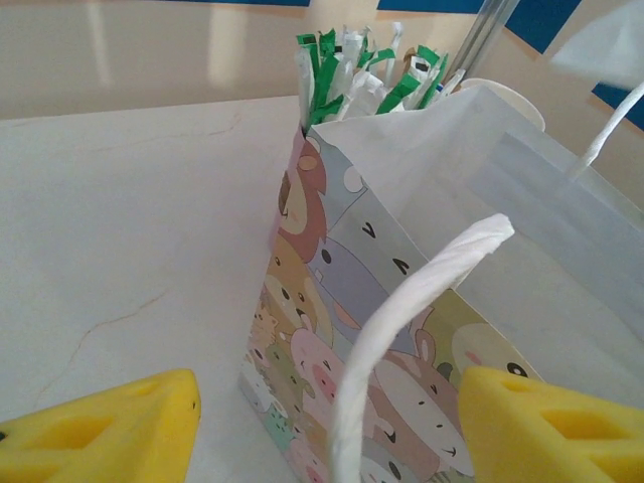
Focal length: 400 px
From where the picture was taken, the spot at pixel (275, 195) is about 49 cm away.
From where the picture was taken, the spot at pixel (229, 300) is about 38 cm away.
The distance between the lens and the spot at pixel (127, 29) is 46 cm.
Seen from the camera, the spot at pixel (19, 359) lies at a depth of 31 cm.
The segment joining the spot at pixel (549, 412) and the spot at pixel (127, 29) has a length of 54 cm.
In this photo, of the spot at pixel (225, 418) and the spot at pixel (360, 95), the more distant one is the spot at pixel (225, 418).
